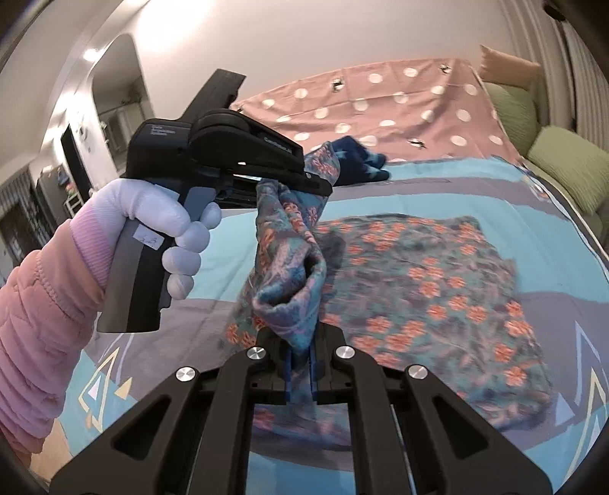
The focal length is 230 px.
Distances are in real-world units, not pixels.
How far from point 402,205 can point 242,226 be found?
0.944 ft

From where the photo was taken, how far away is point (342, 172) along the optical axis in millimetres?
503

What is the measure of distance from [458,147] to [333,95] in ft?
2.12

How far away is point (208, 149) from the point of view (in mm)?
104

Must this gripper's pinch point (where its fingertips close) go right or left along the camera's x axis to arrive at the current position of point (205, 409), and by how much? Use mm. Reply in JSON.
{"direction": "left", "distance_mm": 33}

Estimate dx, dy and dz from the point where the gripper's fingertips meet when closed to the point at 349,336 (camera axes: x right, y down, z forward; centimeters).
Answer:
(3.8, 3.7, 5.4)

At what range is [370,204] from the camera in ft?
1.25

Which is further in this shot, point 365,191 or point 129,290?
point 365,191

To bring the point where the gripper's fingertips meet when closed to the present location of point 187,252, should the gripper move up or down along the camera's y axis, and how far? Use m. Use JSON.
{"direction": "up", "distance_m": 0.034}

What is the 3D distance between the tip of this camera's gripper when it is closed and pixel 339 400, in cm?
6.6

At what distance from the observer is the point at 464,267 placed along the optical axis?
21.3 cm

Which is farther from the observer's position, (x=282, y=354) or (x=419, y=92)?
(x=419, y=92)

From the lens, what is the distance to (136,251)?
0.10 meters

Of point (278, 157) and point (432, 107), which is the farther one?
point (432, 107)

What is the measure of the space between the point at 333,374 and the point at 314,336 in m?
0.02

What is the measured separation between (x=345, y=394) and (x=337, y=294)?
0.17 m

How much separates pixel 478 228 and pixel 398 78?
103.5 centimetres

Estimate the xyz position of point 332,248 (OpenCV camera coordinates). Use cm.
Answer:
(4.0, 0.0, 30.7)

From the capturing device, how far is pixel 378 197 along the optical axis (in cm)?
39.6

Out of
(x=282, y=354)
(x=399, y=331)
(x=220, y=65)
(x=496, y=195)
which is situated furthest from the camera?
(x=220, y=65)

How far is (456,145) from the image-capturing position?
71.6cm

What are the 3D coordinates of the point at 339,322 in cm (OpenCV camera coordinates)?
(3.4, 6.6, 20.2)

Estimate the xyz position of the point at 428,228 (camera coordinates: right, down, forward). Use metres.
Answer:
(0.175, -0.027, 0.290)

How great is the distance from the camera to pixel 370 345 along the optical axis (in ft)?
0.56

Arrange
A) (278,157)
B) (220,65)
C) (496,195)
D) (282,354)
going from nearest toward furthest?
1. (282,354)
2. (278,157)
3. (496,195)
4. (220,65)

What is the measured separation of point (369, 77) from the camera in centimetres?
91.6

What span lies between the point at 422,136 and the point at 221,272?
2.972 ft
